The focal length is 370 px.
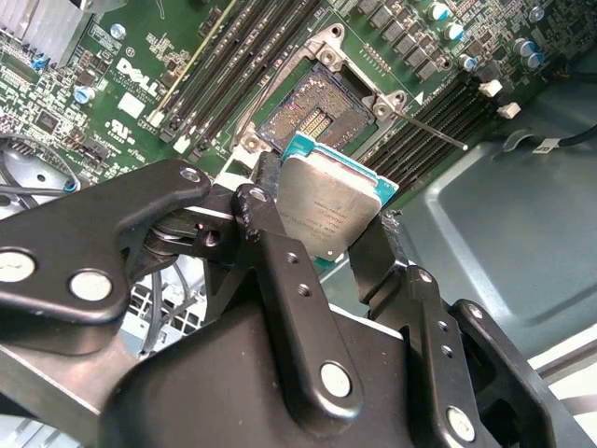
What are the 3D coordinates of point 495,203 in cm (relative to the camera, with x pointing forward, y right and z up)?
(21.5, 11.7, 1.1)

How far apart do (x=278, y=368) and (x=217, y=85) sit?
19.5 centimetres

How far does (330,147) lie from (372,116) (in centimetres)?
3.3

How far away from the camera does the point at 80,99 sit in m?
0.220

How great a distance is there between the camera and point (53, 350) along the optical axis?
0.058 meters

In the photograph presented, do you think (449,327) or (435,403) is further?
(449,327)

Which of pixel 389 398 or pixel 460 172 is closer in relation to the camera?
pixel 389 398

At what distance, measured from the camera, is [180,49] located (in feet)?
0.702

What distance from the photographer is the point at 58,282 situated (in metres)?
0.058

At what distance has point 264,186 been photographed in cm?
12.0

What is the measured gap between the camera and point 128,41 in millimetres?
211

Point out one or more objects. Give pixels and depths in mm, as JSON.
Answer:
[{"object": "cpu", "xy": [326, 202], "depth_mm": 144}]

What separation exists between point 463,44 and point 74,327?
238mm

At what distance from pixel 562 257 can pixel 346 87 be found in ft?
0.479

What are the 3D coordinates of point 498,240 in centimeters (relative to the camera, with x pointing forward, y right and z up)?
(19.9, 10.9, -1.0)

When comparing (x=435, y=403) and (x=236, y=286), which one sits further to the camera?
(x=236, y=286)

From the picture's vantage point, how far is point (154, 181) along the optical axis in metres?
0.093

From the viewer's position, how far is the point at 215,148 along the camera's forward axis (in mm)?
247
